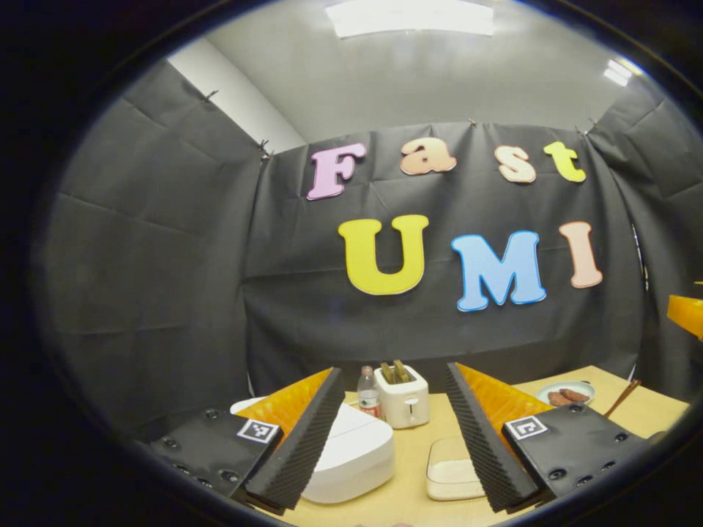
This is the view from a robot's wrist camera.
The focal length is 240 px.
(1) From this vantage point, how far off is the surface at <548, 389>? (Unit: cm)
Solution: around 47.0 cm
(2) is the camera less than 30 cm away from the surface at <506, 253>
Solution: no
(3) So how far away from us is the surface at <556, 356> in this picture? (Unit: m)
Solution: around 0.573 m
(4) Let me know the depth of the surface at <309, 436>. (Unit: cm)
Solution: around 7.9 cm
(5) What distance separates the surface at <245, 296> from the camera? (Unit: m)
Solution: around 1.072 m
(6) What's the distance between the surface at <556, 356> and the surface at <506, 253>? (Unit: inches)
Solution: around 20.7 in
